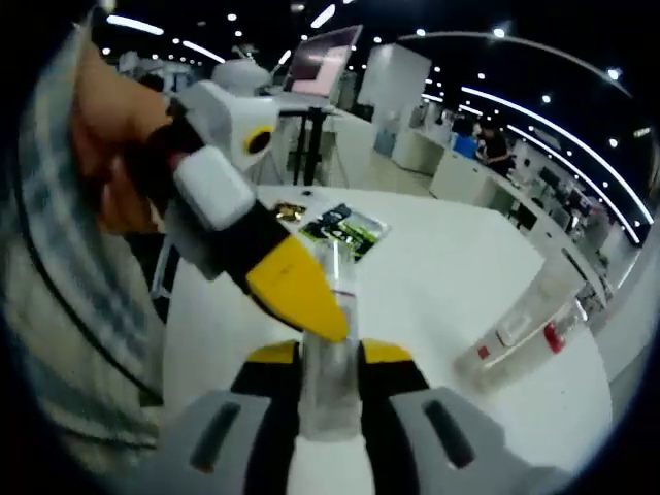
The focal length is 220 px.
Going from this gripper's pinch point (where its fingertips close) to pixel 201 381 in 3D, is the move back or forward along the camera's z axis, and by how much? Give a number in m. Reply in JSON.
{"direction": "forward", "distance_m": 0.023}

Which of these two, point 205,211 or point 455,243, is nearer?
point 205,211

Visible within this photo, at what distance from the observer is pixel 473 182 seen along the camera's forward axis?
2.036 metres

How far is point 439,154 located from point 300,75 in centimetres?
351.2

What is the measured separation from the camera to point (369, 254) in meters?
0.351

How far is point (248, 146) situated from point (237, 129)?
22 millimetres

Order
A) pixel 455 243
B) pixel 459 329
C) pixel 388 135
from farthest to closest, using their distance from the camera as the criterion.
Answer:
pixel 388 135, pixel 455 243, pixel 459 329

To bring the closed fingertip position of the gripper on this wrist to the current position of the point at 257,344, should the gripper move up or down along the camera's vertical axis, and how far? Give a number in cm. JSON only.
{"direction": "down", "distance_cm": 4.8}

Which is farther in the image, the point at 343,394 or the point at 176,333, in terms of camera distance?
the point at 176,333

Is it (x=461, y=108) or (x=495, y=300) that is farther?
(x=461, y=108)

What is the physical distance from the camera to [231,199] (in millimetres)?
74

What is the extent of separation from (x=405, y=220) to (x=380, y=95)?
4.271 meters

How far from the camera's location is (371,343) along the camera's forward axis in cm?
10.4

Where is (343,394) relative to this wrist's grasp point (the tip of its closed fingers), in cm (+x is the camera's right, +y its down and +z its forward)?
(-0.5, 1.7, -4.1)

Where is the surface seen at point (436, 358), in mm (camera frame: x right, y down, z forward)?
(135, 143, 223)

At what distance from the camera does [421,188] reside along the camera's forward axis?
284.6cm

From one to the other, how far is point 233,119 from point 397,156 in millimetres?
3832

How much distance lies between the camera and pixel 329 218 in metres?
0.404

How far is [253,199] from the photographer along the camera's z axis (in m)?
0.080

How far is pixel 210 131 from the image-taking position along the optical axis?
9.7 cm

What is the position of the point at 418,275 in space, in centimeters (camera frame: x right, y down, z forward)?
(14.6, 5.0, 33.5)

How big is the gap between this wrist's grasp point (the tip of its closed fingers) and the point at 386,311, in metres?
0.157

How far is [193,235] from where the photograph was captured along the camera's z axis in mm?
84

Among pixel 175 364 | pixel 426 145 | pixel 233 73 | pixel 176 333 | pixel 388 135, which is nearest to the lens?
pixel 233 73

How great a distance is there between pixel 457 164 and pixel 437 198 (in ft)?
1.845

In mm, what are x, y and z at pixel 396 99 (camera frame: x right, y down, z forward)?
(1355, -2992, 3527)

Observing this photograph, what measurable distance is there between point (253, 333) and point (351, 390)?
0.153m
